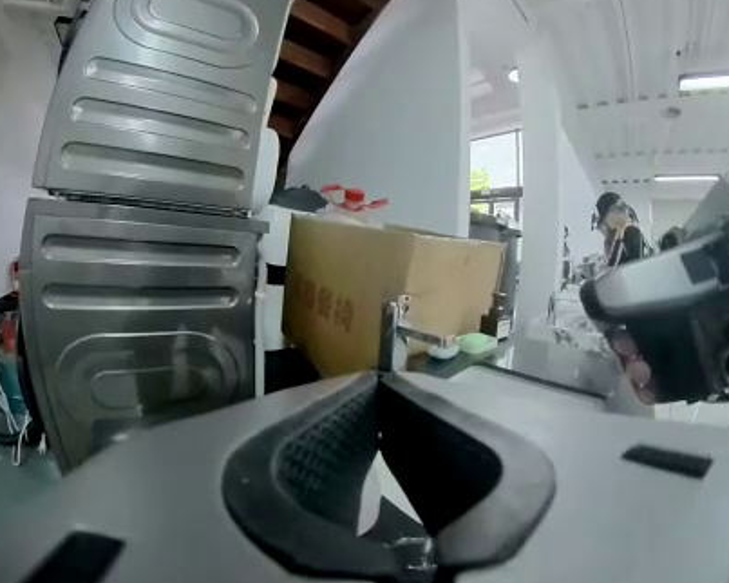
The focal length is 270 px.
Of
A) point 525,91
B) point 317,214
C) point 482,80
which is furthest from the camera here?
point 482,80

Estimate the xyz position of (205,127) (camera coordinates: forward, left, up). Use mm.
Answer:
(481, 353, 342)

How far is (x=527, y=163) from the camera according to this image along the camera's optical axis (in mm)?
1494

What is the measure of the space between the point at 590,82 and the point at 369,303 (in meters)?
3.21

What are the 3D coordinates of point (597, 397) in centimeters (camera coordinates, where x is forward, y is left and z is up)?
(42.2, -44.3, -22.3)

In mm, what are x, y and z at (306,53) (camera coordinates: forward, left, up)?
(1295, 386, 1456)

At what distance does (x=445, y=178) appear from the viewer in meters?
1.07

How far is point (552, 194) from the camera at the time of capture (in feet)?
4.60

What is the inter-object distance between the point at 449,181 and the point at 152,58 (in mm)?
1078

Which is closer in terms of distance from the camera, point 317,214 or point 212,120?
point 212,120

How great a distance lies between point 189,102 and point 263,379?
68.4cm

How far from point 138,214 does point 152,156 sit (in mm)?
120

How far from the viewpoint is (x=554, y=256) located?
1449mm

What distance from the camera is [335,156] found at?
1.69 metres

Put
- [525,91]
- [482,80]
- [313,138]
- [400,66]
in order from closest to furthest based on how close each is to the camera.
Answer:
[400,66] < [525,91] < [313,138] < [482,80]

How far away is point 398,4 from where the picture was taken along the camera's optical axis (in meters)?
1.14

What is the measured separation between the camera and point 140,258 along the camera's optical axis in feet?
1.52

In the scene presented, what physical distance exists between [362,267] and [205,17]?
0.72 meters

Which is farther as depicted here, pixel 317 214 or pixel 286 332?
pixel 286 332

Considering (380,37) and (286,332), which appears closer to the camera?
(286,332)

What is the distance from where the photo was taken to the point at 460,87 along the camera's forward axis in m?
0.95

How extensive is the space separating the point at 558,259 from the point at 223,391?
1785 millimetres

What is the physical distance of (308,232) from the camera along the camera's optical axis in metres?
0.83
